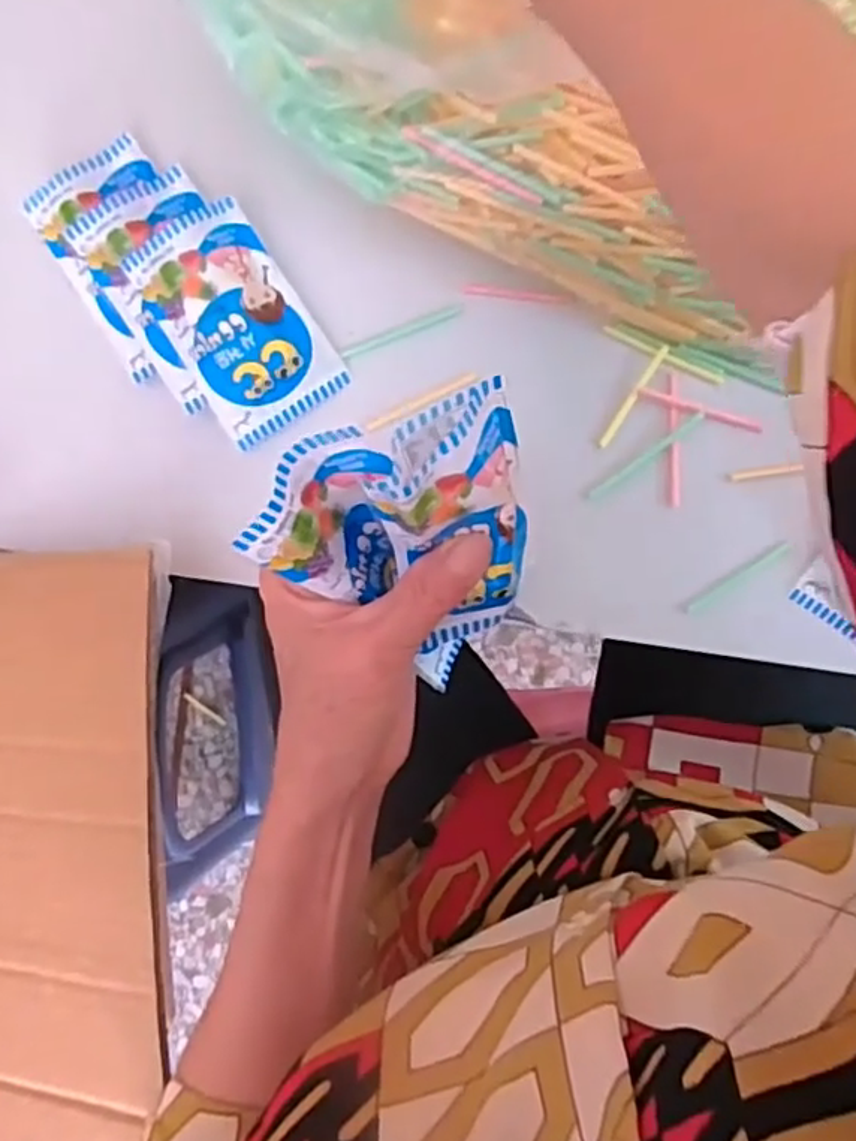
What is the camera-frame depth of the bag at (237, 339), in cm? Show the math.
Edge pixels: (162, 228), (292, 422)
Real size parallel to the image plane ≈ 11.3 cm
Apparent size = √((292 − 162)² + (422 − 228)²) = 234 px
Focal length ≈ 860 px
Distance = focal length × real size ÷ apparent size = 860 × 11.3 ÷ 234 = 41.5 cm
